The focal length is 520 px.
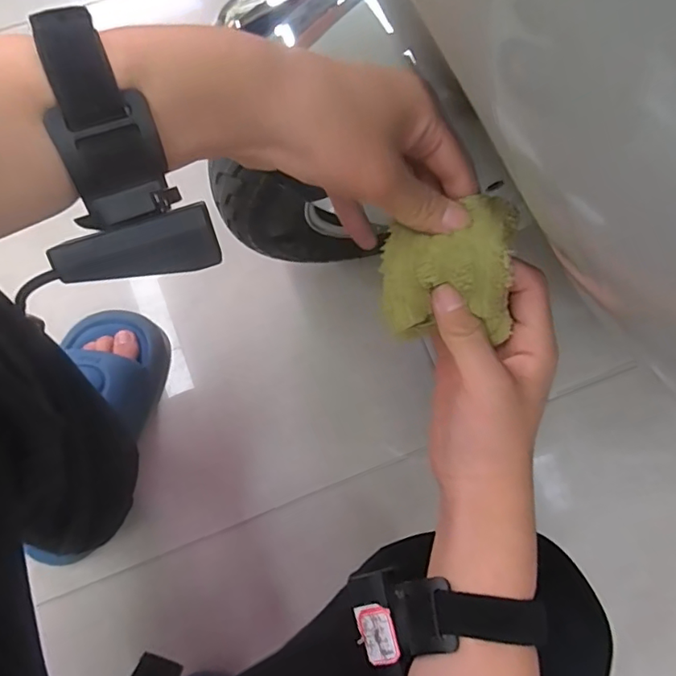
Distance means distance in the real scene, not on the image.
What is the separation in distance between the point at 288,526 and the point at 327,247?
0.340m

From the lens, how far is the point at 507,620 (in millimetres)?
267

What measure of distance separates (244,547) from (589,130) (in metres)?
0.560

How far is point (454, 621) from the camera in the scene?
27.0 centimetres

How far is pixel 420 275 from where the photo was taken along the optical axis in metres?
0.284

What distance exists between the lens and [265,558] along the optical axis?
0.627m

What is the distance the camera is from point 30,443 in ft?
0.962

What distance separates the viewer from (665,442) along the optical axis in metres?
0.663

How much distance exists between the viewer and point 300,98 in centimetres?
21.5

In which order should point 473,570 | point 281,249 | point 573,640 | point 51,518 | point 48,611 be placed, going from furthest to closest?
point 48,611, point 281,249, point 51,518, point 573,640, point 473,570

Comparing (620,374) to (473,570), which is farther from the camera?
(620,374)

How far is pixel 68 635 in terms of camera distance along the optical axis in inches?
23.85

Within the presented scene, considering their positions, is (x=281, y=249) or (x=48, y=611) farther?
(x=48, y=611)

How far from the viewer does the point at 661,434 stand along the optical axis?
0.666 metres

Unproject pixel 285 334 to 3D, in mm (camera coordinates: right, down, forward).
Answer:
(-70, -5, 695)

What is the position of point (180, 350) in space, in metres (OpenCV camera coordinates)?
(-0.206, 0.016, 0.686)

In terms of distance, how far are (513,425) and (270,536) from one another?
0.446m

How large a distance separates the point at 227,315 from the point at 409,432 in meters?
0.280

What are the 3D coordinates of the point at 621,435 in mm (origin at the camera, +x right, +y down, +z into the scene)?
(362, 125, 668)

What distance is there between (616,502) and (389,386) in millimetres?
312

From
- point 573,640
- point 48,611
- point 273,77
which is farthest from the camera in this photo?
point 48,611

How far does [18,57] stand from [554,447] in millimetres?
670

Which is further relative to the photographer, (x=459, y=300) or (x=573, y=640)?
(x=573, y=640)
